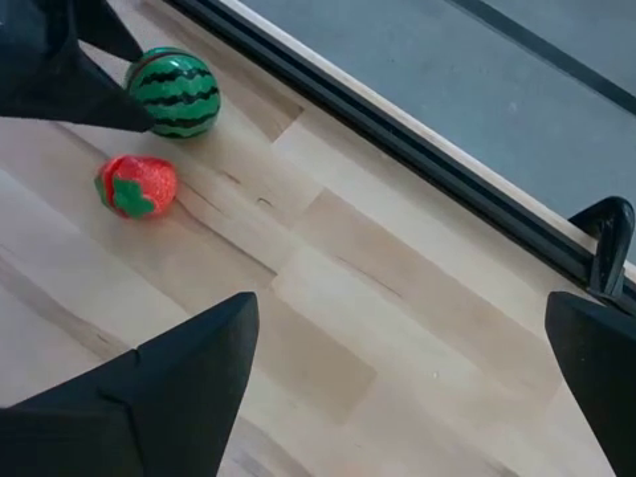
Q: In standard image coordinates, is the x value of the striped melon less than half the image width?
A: Yes.
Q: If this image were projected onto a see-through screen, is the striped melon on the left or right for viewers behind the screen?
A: Right.
